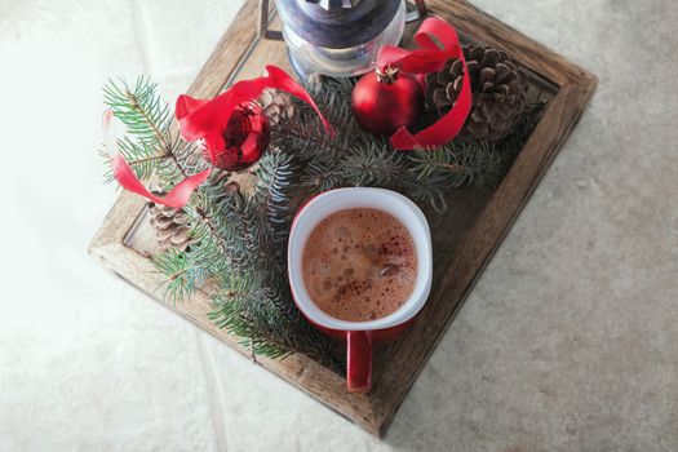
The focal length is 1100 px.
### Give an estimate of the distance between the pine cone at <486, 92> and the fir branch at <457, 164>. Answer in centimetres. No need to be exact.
About 5 cm.

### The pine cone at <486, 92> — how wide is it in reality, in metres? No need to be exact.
About 0.06 m.

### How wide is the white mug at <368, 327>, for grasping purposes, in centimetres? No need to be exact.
About 9 cm.

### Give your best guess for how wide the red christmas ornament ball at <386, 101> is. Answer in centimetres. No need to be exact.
About 5 cm.

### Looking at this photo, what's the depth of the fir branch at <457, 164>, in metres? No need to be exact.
About 0.74 m.

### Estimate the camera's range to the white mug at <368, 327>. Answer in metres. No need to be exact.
About 0.69 m.

